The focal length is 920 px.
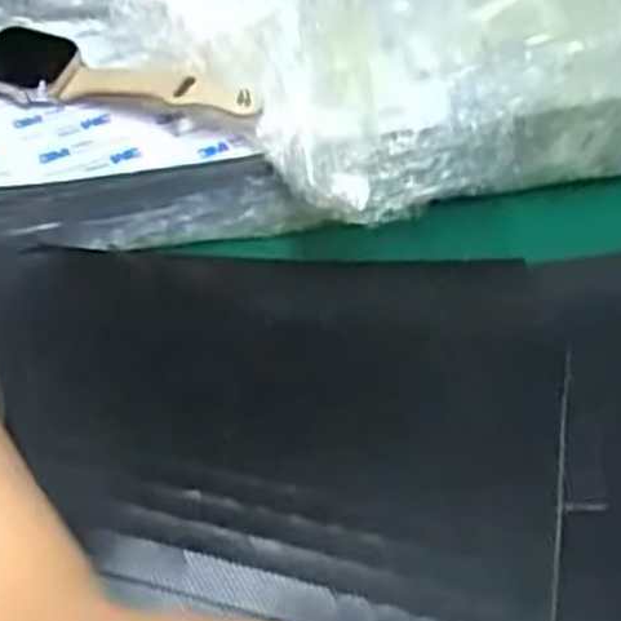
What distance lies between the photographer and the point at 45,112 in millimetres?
369

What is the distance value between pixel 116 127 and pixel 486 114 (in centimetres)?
14.4

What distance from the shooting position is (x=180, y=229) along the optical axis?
1.203 ft

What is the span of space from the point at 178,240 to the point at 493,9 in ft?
0.553

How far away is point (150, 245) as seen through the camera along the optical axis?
0.370 m

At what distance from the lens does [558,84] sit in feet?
1.208

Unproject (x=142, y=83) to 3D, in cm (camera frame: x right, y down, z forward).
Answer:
(-6.7, -9.1, 36.4)

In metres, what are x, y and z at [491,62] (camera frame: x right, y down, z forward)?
(0.066, -0.092, 0.355)

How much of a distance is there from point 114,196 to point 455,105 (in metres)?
0.135

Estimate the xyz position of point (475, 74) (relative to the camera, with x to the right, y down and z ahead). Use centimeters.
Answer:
(6.1, -8.9, 35.8)

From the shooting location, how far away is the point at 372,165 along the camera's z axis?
0.353 meters

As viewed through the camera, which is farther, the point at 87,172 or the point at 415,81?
the point at 415,81

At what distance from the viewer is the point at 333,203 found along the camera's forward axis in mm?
343

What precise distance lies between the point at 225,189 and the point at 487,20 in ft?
0.462

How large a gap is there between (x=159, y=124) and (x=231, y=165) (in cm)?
3.8

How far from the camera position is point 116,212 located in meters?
0.356

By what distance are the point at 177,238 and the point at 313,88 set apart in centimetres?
7.9

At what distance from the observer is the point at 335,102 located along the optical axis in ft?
1.209

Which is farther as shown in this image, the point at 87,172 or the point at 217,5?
the point at 217,5

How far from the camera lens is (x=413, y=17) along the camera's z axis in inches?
16.02
